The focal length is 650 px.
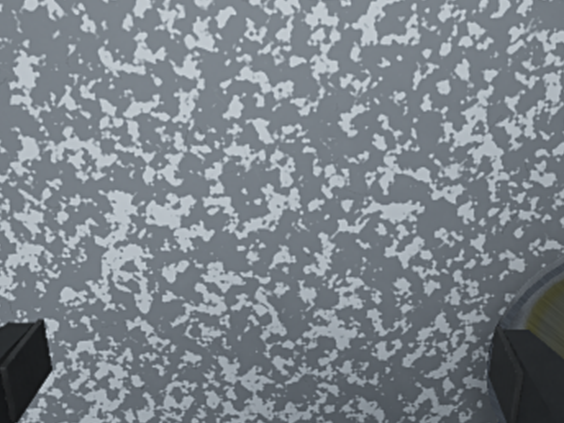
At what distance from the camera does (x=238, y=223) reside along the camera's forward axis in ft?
0.837

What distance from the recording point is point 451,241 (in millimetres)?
256

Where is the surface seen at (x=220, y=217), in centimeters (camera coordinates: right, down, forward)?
(-2.3, 0.2, 25.4)

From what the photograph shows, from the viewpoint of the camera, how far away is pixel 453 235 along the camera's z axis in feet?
0.837

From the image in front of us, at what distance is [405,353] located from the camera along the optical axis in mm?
275

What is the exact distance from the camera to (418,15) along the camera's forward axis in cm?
22.6

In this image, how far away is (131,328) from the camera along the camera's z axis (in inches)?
10.72

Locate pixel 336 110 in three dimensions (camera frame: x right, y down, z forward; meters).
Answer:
(0.020, -0.037, 0.239)

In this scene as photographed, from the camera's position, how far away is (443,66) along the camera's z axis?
0.232 m

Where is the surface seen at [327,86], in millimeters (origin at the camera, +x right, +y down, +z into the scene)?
(16, -45, 236)

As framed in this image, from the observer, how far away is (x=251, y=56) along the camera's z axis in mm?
233

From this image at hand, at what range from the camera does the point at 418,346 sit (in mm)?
273

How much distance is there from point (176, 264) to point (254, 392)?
0.224ft
